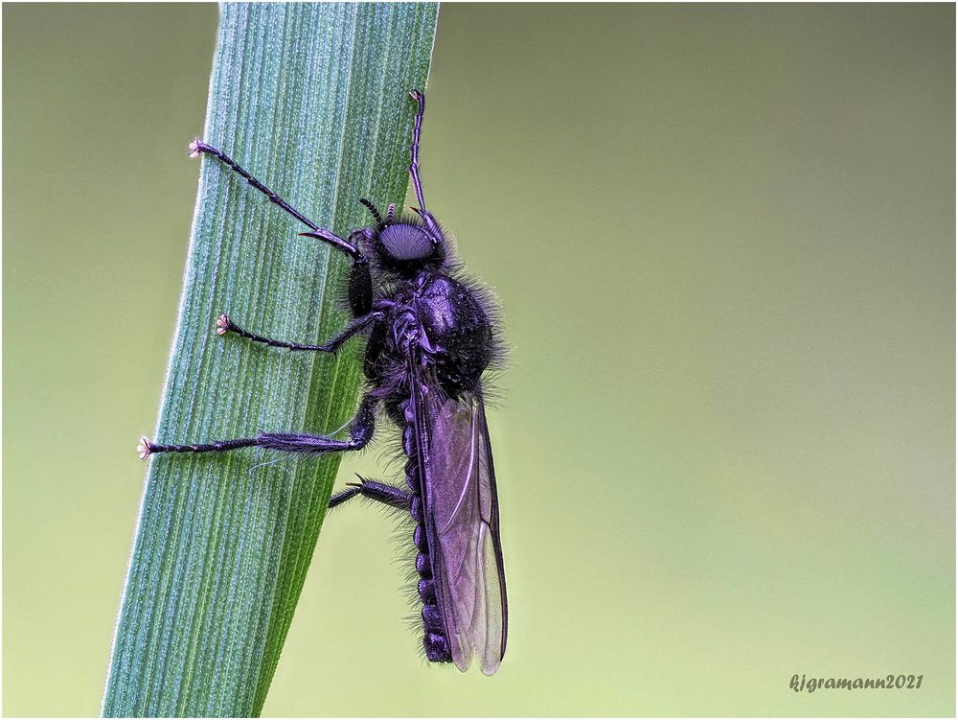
the march fly at 421,402 camera range (cm)	2.9
the march fly at 421,402 to the surface at 321,296 straight line (cm)	0.4
measured depth of the surface at 467,470 (cm)	2.9
